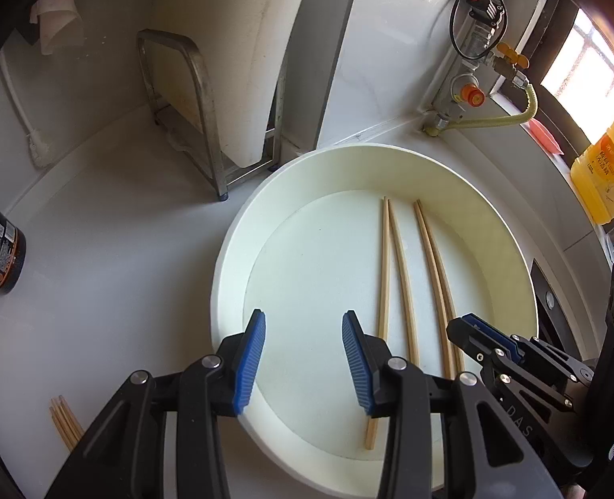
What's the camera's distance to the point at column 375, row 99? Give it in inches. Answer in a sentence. The distance from the camera to the point at column 375, row 99 is 9 in.
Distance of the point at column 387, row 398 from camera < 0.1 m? Yes
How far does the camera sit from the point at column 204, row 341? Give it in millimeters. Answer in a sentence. From the viewpoint of this photo, the point at column 204, row 341 is 187 mm away.
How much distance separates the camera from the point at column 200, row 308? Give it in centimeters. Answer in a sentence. The estimated depth of the point at column 200, row 308 from the camera is 20 cm.
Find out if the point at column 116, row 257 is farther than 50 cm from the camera No
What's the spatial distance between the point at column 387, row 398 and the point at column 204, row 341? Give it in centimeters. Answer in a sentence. The actual distance between the point at column 387, row 398 and the point at column 204, row 341 is close to 17 cm.
